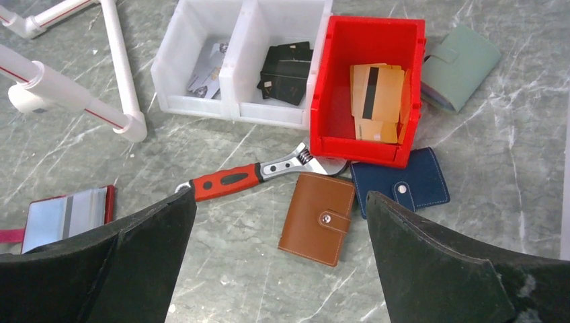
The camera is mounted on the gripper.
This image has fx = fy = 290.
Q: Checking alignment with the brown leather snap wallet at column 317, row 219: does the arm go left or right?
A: right
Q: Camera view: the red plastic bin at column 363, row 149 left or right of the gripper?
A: right
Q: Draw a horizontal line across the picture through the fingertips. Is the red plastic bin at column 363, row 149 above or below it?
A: above
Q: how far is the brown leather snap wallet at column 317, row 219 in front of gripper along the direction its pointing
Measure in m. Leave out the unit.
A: 0.094
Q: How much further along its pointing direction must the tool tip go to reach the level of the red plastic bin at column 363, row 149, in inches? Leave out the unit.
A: 6.3
